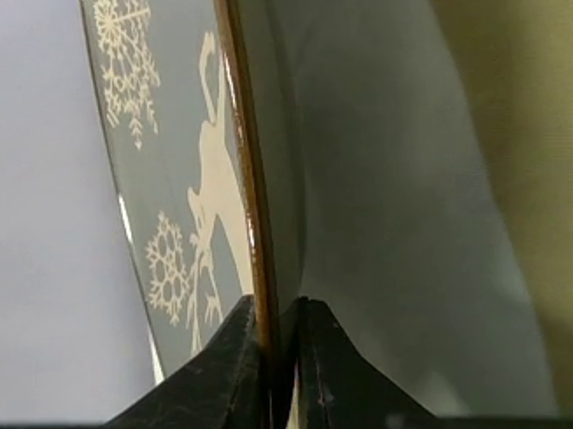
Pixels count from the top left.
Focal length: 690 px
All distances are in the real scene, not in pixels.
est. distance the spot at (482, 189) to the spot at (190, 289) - 14.0 cm
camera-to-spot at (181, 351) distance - 25.2 cm
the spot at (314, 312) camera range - 12.7 cm
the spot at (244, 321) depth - 12.2 cm
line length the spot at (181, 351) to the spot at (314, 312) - 13.7 cm
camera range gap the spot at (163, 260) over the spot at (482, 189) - 14.5 cm
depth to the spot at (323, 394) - 8.9 cm
